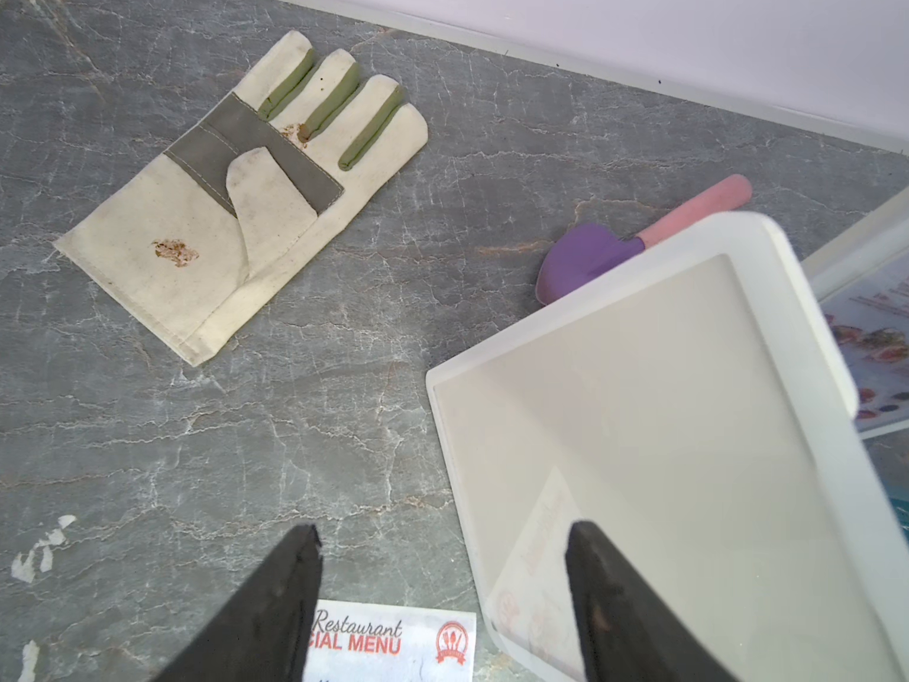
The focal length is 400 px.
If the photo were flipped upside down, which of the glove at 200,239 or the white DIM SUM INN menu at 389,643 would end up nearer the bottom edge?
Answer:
The glove
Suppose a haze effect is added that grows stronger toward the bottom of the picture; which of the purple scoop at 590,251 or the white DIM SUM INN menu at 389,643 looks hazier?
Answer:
The white DIM SUM INN menu
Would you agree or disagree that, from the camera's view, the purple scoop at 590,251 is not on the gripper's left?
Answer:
Agree
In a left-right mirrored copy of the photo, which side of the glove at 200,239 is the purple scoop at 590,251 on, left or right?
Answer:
Left
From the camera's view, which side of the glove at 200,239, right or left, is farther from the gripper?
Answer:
Left
